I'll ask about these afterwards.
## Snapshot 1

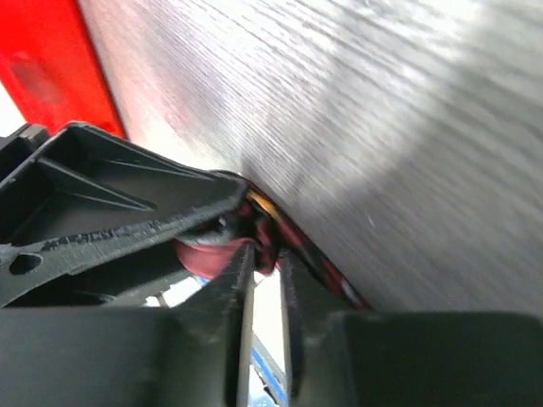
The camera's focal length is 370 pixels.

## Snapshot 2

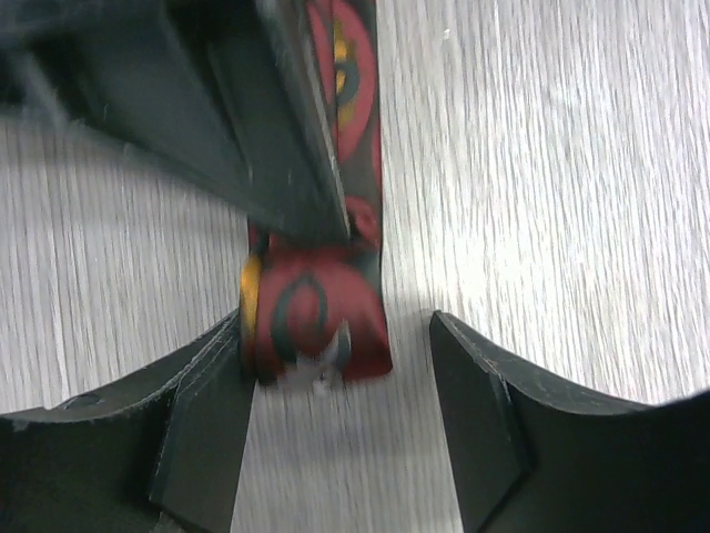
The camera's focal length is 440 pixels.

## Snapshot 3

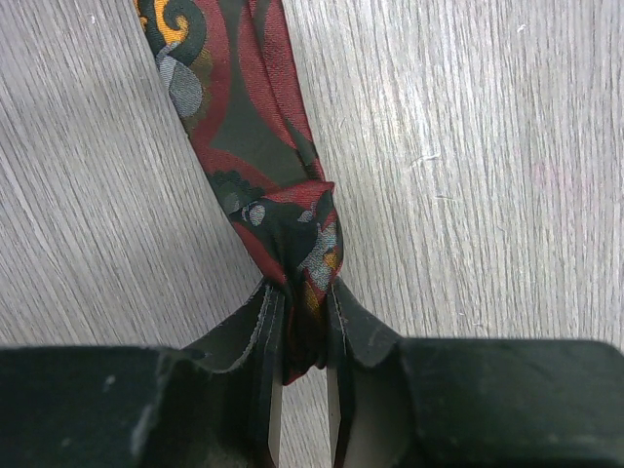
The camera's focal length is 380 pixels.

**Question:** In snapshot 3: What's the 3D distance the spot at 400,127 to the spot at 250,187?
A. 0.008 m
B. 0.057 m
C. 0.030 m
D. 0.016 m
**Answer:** B

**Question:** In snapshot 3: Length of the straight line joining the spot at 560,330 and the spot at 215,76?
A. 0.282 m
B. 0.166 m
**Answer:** B

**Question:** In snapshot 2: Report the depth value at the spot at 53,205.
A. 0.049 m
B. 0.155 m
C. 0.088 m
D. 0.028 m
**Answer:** B

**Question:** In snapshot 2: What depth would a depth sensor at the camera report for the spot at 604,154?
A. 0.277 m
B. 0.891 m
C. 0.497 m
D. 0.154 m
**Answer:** D

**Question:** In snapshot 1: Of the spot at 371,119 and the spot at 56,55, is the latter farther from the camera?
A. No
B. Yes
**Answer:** B

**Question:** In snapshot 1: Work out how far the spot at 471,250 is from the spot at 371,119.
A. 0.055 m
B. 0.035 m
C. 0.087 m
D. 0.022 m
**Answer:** B

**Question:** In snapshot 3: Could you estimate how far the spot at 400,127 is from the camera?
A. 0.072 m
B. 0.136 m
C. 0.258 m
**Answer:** B

